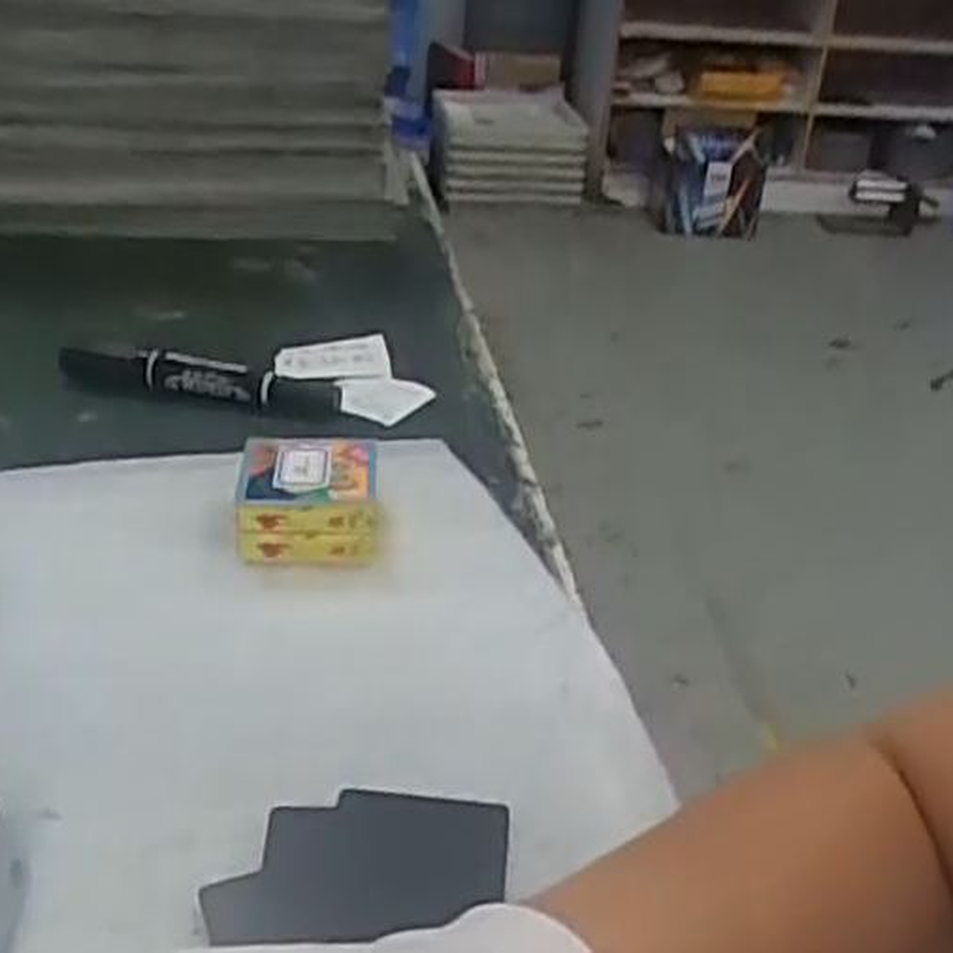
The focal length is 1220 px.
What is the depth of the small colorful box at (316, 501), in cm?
51.3
